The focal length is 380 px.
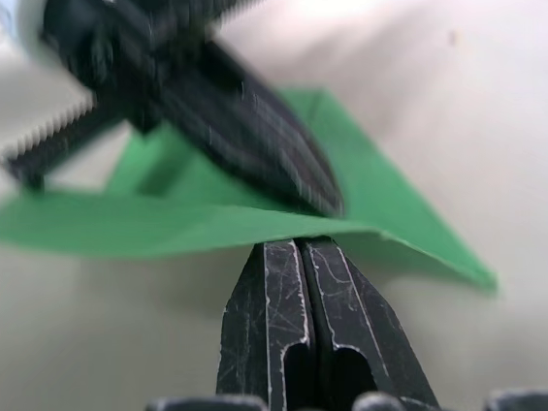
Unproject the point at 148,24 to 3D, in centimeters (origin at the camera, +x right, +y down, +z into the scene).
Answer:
(-3.5, -5.0, 10.2)

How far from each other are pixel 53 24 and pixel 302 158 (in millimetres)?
85

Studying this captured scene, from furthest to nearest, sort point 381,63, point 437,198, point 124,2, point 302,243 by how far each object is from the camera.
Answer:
point 381,63, point 437,198, point 124,2, point 302,243

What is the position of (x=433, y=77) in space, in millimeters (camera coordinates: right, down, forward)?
(73, -59, 171)

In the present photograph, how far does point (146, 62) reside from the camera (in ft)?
0.348

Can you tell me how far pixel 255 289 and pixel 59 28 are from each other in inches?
3.97

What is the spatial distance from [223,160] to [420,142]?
0.083 meters

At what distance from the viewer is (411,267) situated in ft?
0.369

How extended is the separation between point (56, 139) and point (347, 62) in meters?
0.135

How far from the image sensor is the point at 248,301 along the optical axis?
66 mm

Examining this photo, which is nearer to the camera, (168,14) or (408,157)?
(168,14)

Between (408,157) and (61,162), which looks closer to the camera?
(61,162)

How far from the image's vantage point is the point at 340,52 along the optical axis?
7.47 inches

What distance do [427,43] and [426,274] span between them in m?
0.129

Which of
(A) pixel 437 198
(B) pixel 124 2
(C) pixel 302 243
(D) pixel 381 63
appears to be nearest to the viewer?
(C) pixel 302 243

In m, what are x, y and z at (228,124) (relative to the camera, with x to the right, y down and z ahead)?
(-0.014, -0.025, 0.115)

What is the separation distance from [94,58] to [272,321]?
9.8 cm

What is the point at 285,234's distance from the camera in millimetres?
83

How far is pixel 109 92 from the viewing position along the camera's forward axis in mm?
117

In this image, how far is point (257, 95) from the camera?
0.119 metres

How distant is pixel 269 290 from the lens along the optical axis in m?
0.066

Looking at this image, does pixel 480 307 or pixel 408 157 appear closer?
pixel 480 307

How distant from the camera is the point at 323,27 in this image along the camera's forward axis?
203 mm
